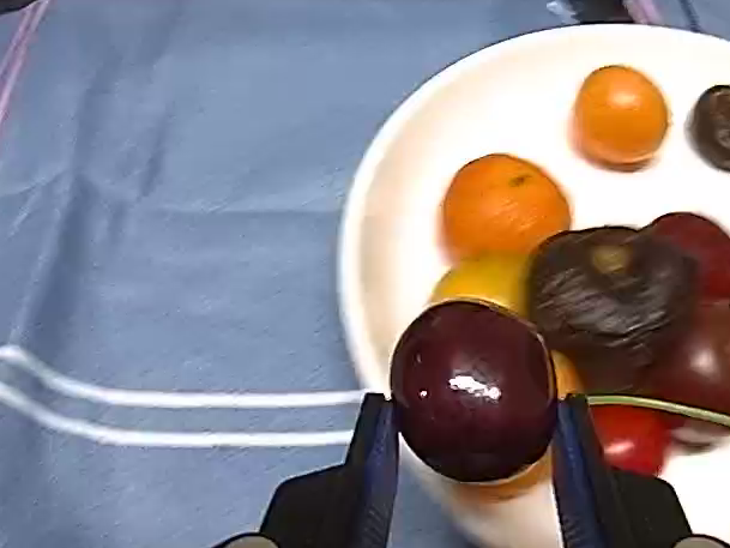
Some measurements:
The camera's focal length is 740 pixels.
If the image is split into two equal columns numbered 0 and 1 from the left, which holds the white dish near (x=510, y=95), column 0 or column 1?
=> column 1
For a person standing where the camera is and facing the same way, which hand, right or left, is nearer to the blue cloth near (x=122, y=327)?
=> left
